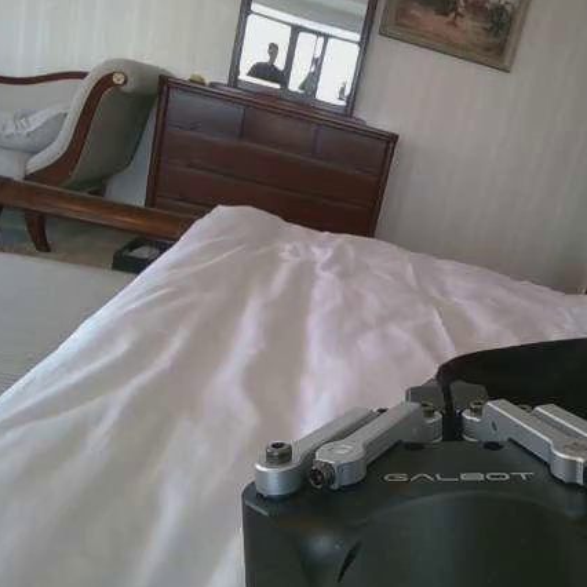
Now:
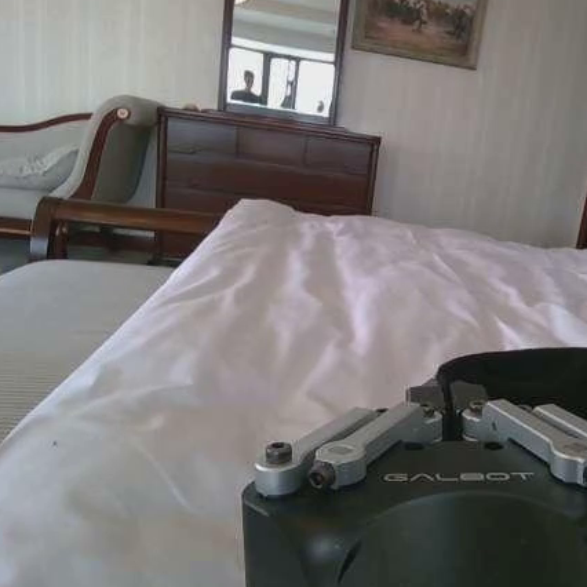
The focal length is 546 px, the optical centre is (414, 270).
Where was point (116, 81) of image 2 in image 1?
[124, 40]
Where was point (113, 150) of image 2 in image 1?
[106, 118]
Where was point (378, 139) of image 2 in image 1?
[394, 137]
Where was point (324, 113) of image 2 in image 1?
[342, 100]
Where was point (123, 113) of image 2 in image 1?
[119, 79]
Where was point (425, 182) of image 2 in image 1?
[440, 187]
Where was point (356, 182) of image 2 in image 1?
[366, 180]
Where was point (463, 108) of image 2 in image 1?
[491, 112]
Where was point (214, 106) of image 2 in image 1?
[224, 80]
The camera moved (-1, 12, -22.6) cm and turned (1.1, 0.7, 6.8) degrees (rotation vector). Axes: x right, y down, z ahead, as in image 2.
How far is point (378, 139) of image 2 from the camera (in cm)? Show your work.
In image 1: (394, 137)
Lens distortion: small
With the camera's turn undone = (394, 137) rotated by (-1.1, -0.7, -6.8) degrees = (373, 152)
Shift in y = 152 − 139 = 13 px
Pixels from centre = 152 − 270 = -118 px
Depth = (focal length × move down − pixels from centre × move ahead) ÷ shift = (546 × 12 − (-118) × (-22.6)) ÷ 13 = (6552 − 2666.8) ÷ 13 = 3885.2 ÷ 13 = 298.9 cm
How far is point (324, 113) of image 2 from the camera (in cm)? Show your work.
In image 1: (342, 100)
Lens distortion: small
With the camera's turn undone = (342, 100) rotated by (-1.1, -0.7, -6.8) degrees = (317, 121)
Shift in y = 121 − 113 = 8 px, too small to triangulate
Estimated depth ≈ 333.0 cm
